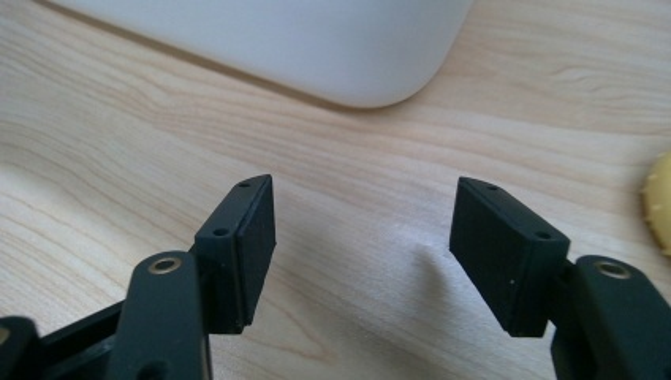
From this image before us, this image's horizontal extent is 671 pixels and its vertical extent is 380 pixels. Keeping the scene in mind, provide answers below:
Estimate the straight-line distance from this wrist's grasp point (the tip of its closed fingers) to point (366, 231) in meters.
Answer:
0.012

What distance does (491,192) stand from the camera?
87mm

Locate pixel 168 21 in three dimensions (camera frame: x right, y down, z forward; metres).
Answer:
(-0.071, -0.072, 0.147)

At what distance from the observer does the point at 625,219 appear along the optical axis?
123 mm

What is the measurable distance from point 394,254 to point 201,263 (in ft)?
0.223

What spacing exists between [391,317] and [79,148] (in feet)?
0.452

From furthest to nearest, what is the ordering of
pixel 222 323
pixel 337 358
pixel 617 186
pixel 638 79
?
pixel 638 79 → pixel 617 186 → pixel 337 358 → pixel 222 323

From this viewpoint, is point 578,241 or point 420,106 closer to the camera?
point 578,241

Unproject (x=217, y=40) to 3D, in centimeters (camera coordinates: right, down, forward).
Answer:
(-4.7, -6.0, 13.8)

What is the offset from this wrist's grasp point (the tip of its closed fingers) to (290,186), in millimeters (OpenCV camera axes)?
(-26, -8, 18)

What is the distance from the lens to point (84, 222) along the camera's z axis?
0.123 m

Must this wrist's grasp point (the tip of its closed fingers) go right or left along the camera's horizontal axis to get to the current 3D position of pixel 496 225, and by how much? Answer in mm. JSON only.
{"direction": "right", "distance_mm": 28}

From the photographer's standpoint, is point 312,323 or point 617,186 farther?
point 617,186

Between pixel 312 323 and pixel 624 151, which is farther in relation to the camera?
pixel 624 151

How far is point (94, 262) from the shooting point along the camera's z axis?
116mm

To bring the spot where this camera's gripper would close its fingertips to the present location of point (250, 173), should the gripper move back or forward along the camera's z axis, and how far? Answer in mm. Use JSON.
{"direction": "forward", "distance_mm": 20}

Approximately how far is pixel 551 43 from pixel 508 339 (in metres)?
0.146

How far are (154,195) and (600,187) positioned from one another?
6.64 inches

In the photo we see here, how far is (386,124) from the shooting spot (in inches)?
5.68

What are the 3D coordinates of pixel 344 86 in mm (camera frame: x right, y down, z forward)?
(3, -38, 126)

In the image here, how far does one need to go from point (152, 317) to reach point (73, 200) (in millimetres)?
103

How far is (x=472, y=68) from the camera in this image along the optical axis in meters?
0.160

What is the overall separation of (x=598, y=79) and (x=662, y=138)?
36mm

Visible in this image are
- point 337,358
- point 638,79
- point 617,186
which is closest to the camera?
point 337,358

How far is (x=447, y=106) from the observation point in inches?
5.86

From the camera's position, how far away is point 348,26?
10.5 cm

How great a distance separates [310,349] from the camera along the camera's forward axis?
0.338 ft
